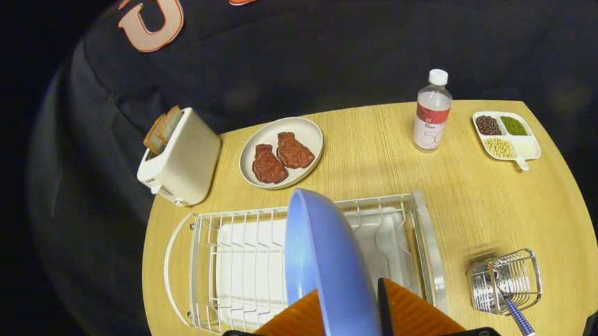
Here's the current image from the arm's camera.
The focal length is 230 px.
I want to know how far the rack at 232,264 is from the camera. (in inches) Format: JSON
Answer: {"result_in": 15.0}
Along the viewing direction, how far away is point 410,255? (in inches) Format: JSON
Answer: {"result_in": 11.6}
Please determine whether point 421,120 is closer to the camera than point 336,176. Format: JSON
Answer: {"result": true}
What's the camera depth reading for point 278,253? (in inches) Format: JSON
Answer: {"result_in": 14.4}
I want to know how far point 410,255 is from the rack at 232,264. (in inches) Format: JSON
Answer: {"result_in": 12.4}
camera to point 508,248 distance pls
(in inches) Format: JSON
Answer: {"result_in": 9.4}
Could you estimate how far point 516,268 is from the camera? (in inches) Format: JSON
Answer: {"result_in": 7.5}
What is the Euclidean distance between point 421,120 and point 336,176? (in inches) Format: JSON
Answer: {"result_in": 7.8}
